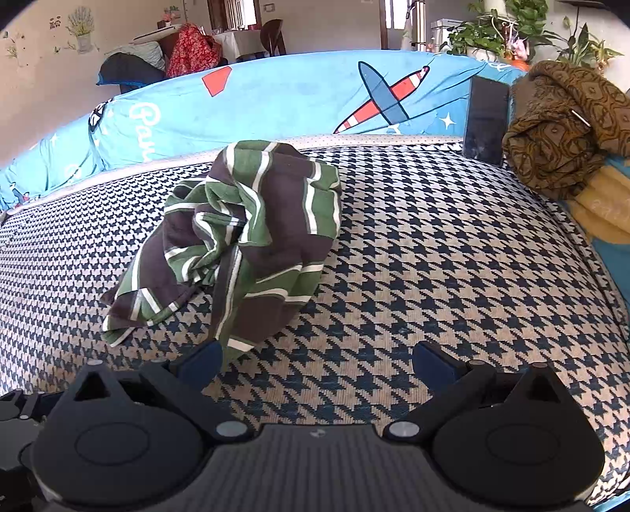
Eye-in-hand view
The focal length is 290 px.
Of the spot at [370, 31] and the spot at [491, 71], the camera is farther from the spot at [370, 31].
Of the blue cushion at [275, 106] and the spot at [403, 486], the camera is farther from the blue cushion at [275, 106].
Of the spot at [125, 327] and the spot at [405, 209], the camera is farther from the spot at [405, 209].
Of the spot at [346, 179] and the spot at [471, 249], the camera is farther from the spot at [346, 179].
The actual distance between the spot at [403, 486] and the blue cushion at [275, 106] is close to 53.7 cm.
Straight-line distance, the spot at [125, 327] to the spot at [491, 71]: 65.7 cm.
